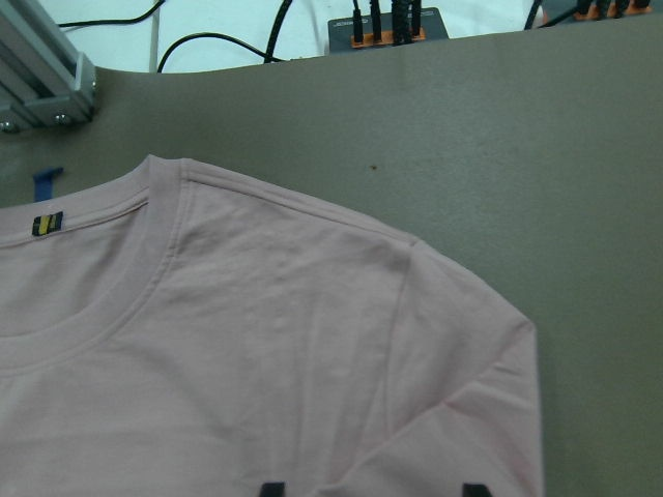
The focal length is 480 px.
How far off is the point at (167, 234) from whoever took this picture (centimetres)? The point at (167, 234) appears at a camera distance of 27.6 cm.
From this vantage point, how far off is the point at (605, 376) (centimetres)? From where the picture was taken, the point at (605, 376) is about 22.3 cm away.
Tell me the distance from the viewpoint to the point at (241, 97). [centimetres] The point at (241, 97) has a depth from the camera of 29.5 cm.
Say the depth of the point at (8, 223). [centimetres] The camera sees the point at (8, 223) at a depth of 29.3 cm.
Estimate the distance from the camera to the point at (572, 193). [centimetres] From the lens, the point at (572, 193) is about 24.9 cm away.
